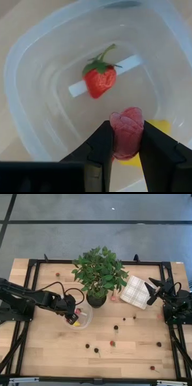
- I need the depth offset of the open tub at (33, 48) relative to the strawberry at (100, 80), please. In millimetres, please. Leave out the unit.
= 25
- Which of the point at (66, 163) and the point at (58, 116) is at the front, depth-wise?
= point at (66, 163)
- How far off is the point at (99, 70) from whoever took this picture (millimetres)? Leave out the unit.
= 159
